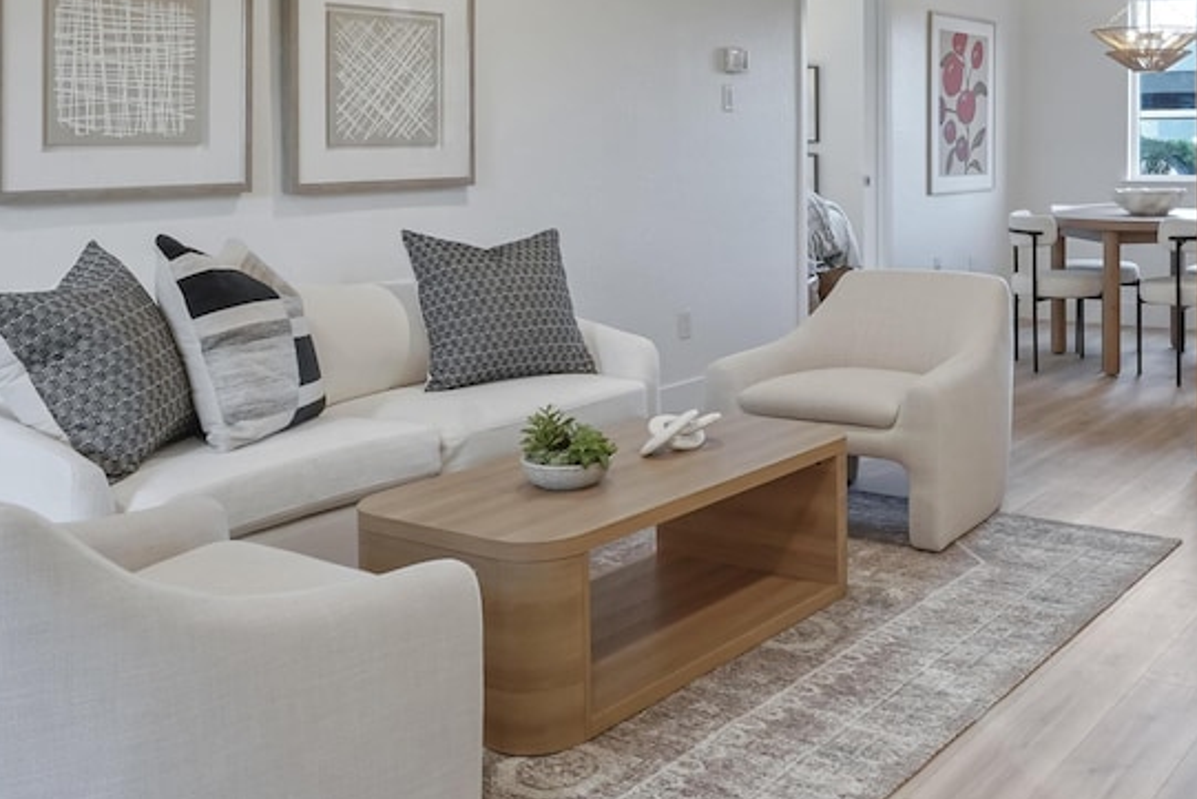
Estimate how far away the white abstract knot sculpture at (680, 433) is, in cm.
361.1
